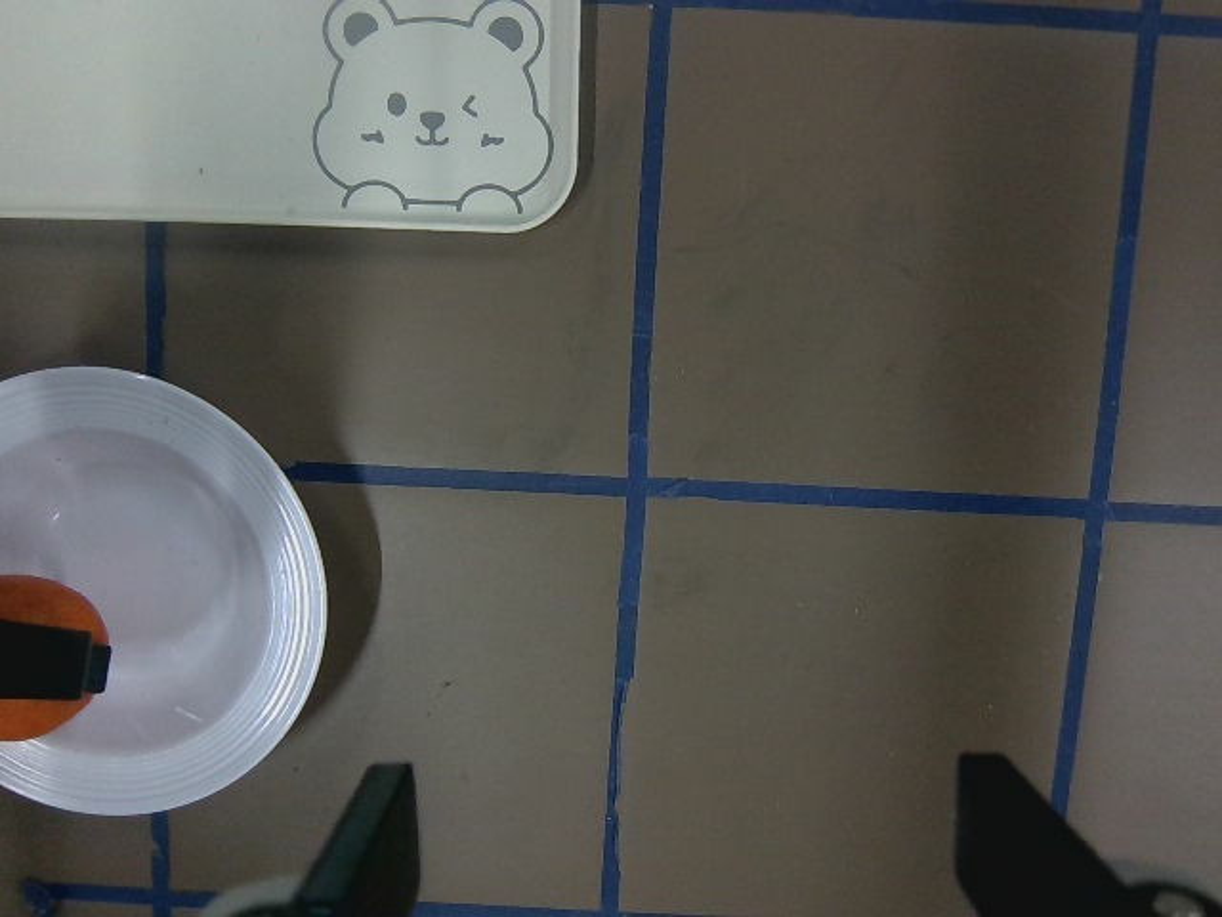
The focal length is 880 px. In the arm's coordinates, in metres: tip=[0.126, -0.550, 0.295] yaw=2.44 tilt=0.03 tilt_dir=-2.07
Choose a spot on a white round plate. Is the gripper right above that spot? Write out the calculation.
White round plate: pixel (142, 501)
Where the gripper would land: (644, 533)
Offset right in the image: about -0.251 m
Offset up in the image: about 0.021 m
Image right, in the arm's axes = (cos(yaw), sin(yaw)) = (cos(2.44), sin(2.44)) = (-0.764, 0.645)
Image up, in the arm's axes = (-sin(yaw), cos(yaw)) = (-0.645, -0.764)
Move = offset right * image right + offset up * image up = -0.251 * (-0.764, 0.645) + 0.021 * (-0.645, -0.764) = (0.178, -0.178) m
Target = tip + move = (0.126, -0.550) + (0.178, -0.178) = (0.304, -0.728) m
Length of the move = sqrt(0.178^2 + (-0.178)^2) = 0.252 m
Lined up (within 0.02 m)? 0.252 >= 0.02, so no
